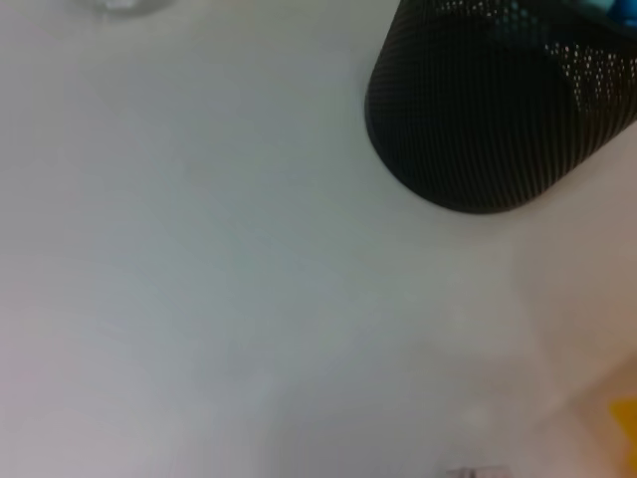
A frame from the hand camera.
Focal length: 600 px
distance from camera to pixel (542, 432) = 7.7 in.
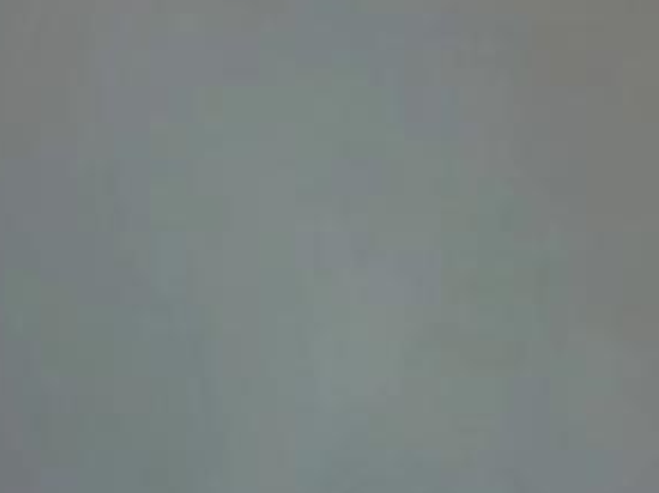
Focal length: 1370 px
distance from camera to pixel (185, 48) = 8.5 in.
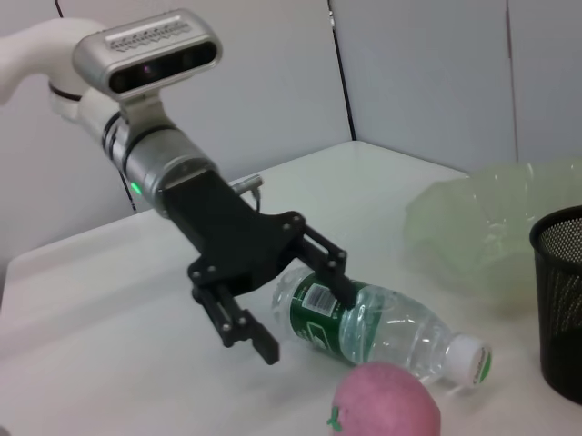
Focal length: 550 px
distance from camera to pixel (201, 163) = 16.0 in.
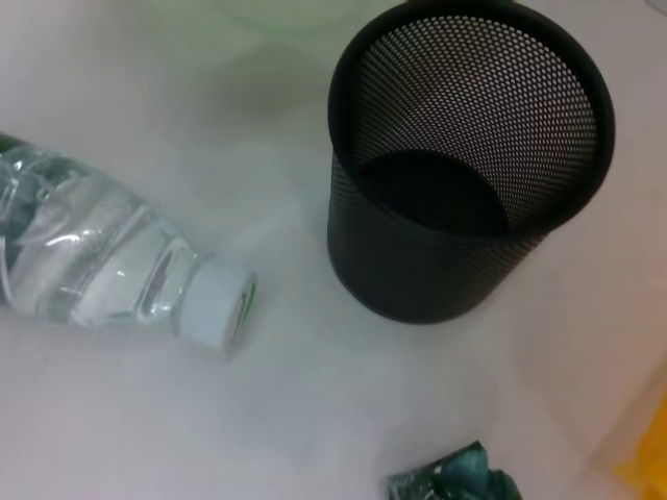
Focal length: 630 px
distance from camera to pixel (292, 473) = 9.6 in.
